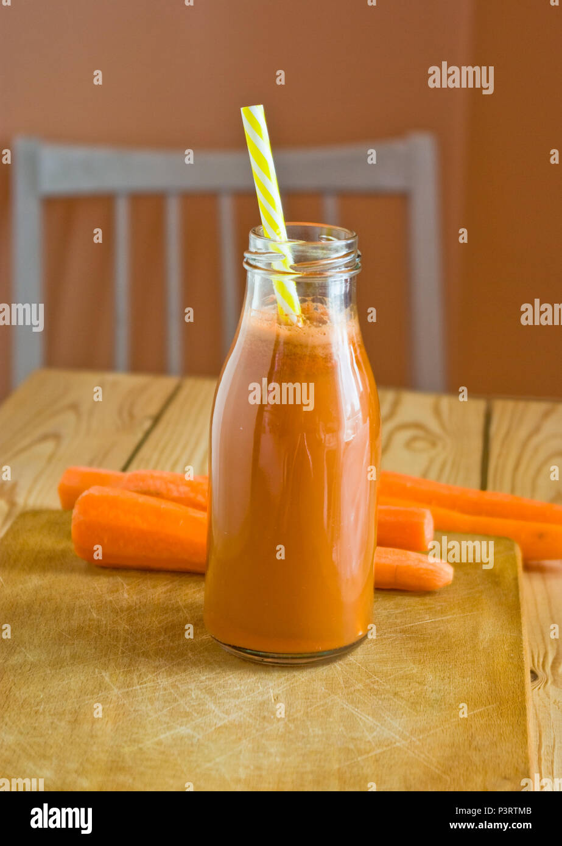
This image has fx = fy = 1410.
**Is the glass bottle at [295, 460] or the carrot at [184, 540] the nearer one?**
glass bottle

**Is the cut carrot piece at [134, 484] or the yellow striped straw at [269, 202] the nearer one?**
yellow striped straw

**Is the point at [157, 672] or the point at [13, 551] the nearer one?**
point at [157, 672]

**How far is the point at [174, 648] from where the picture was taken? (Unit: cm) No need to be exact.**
58

